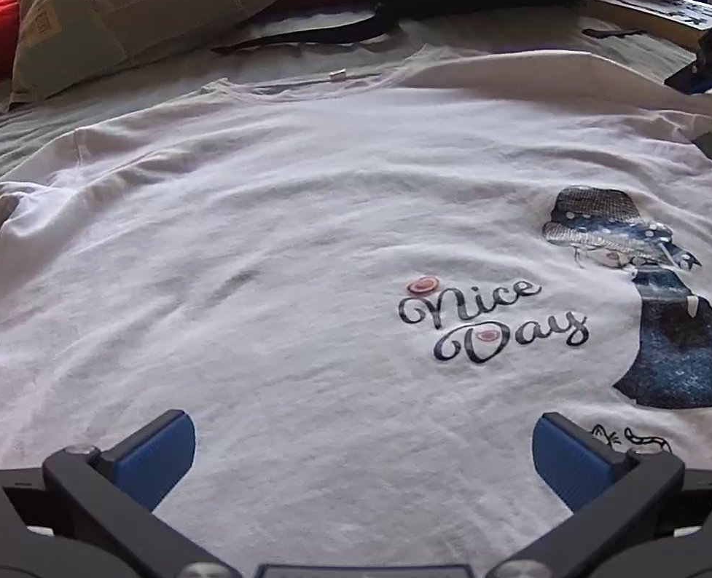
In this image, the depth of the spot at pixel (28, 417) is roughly 19 cm.
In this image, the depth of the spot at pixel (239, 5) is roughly 60 cm.
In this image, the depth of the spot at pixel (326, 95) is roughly 42 cm.
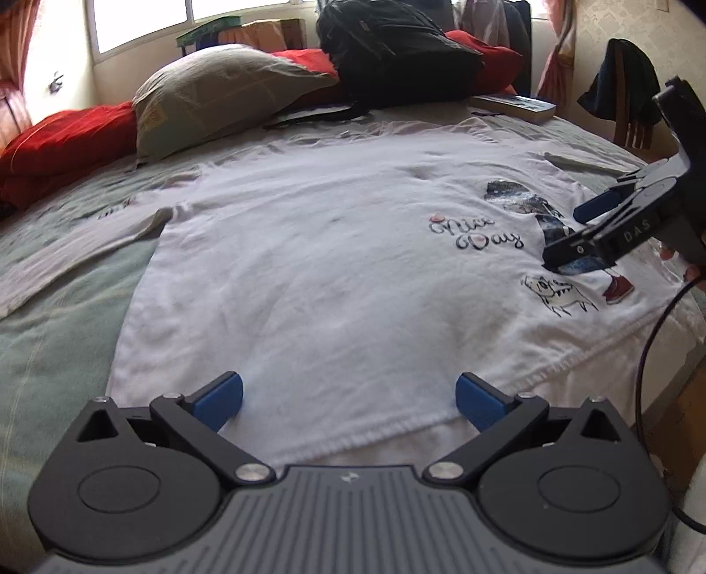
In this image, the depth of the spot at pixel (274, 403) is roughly 15 cm.
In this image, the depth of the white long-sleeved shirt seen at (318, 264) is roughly 22 cm.
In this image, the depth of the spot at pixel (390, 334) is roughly 17 cm.
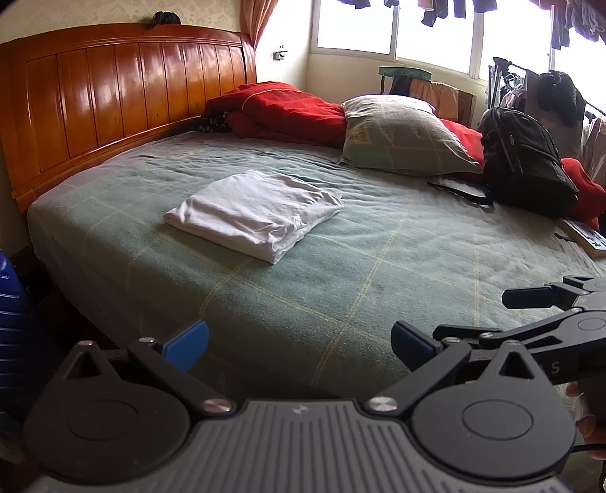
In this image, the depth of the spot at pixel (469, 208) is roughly 64 cm.
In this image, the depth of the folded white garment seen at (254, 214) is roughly 46 cm.
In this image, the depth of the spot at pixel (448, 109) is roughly 158 cm.
